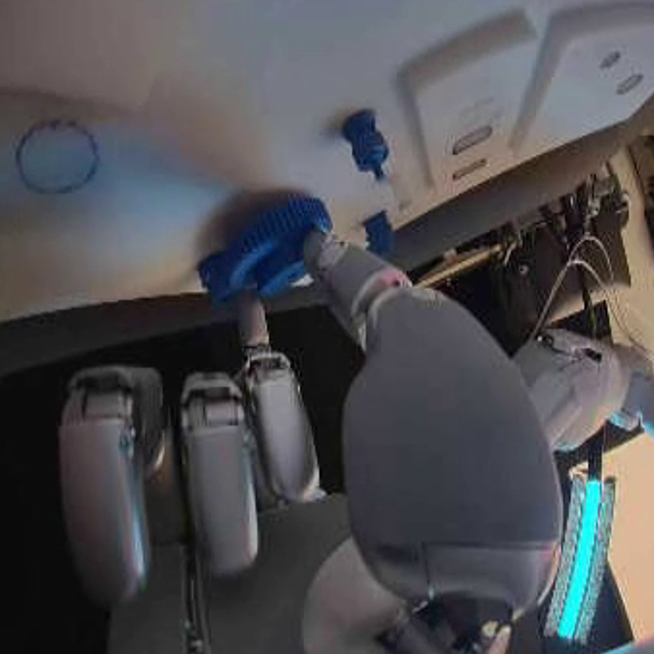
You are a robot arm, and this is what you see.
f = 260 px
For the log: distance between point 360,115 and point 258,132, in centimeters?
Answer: 3.9 centimeters
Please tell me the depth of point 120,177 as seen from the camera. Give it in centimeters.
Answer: 6.2 centimeters
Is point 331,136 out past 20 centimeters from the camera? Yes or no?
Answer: No
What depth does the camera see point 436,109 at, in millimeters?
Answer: 86 millimeters
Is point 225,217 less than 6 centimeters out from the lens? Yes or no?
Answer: No
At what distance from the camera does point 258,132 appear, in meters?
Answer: 0.078 meters
